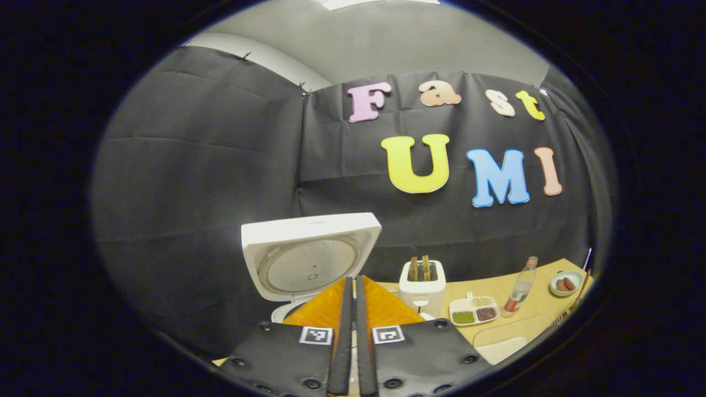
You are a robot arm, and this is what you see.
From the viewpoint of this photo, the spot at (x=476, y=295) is 43 centimetres away.
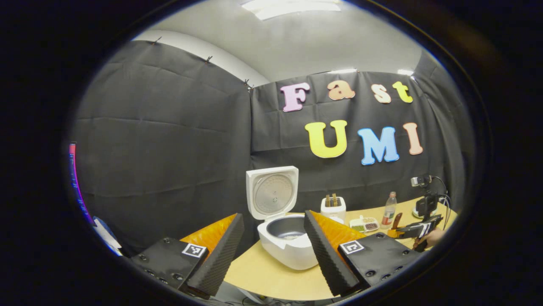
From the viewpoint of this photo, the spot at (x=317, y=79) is 111 centimetres away.
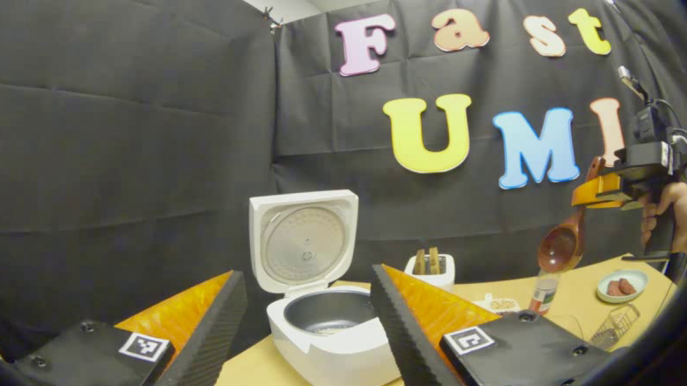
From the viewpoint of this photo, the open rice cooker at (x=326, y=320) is 65 centimetres away.
